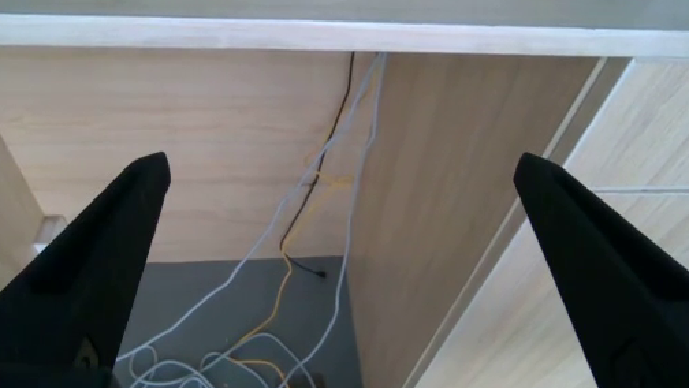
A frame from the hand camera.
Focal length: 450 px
Question: How far away from the viewer does the point at (32,82) sit? Measure in centimetres. Roughly is fine. Leave out the unit.
Answer: 77

Question: From this vantage point, how far off is the point at (190,319)? Measure in centimetres. Roughly is fine. Leave out the unit.
Answer: 112

Question: How far is the point at (163,324) from me, looking through this camera? Measure in centimetres. Roughly is fine. Leave out the unit.
Answer: 110

Question: please estimate depth for the point at (513,316)
Measure in centimetres. Roughly is fine. Leave out the unit.
Answer: 55

